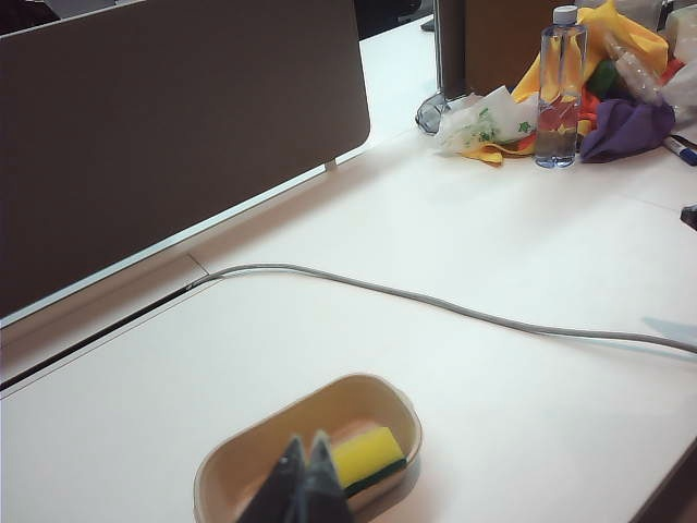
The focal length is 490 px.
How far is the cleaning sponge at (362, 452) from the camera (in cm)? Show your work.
Physical span ≈ 4.0 cm
Edges: (354, 436), (379, 482)
Apparent span = √((379 - 354)² + (482 - 436)²) = 52 px
Distance from the camera = focal length · physical span / apparent span = 490 · 4.0 / 52 = 37.7 cm
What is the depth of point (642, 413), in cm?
44.5
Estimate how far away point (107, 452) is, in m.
0.501
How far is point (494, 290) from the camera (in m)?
0.605
